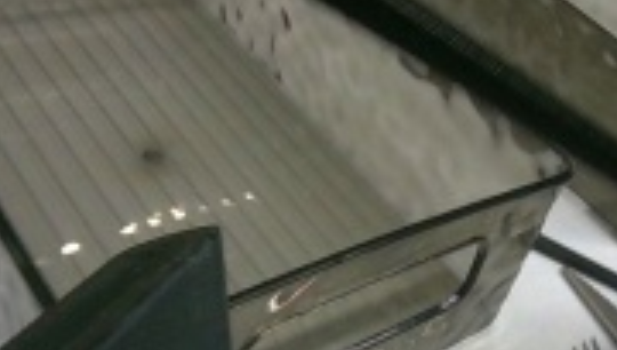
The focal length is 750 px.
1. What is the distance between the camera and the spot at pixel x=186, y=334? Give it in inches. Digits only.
3.5
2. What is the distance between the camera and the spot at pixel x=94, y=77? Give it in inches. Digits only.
13.5
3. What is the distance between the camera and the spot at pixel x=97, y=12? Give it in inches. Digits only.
15.1
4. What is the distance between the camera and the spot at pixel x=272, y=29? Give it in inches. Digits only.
14.1
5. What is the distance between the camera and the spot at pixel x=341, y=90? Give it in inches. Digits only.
12.8
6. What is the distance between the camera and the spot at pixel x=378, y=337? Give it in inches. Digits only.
8.6
